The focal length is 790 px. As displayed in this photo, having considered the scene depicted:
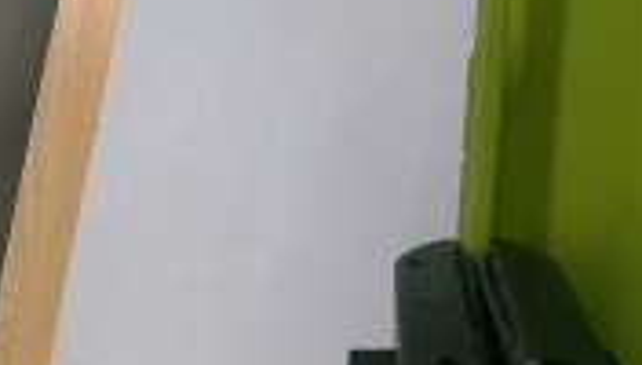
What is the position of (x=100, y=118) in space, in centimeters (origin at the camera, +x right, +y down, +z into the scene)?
(-10.3, -2.9, 38.8)

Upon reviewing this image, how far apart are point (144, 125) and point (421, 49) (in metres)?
0.146

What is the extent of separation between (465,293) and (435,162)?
17.9cm

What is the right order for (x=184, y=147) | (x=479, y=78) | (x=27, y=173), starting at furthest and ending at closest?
(x=27, y=173) > (x=184, y=147) > (x=479, y=78)

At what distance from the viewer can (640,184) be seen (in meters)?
0.096

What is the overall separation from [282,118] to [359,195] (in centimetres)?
5.2

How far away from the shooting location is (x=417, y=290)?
85mm

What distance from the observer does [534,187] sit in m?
0.097

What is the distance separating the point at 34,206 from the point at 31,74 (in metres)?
1.311

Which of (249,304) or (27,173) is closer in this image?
(249,304)

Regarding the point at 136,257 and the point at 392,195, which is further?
the point at 136,257

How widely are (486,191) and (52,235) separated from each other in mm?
376

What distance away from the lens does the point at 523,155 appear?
97 mm

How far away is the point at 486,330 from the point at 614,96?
0.036 meters

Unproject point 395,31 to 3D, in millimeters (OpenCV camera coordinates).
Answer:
(27, -53, 283)

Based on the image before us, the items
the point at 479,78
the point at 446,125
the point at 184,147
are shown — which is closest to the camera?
the point at 479,78

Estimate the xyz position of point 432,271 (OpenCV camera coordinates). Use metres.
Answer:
(0.013, 0.010, 0.089)

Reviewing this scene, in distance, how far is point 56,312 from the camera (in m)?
0.414

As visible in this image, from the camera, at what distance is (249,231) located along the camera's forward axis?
12.15 inches

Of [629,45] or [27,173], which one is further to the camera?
[27,173]

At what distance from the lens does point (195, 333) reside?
315mm

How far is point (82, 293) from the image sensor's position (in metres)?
0.368

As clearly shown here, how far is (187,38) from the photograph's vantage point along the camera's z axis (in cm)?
35.8
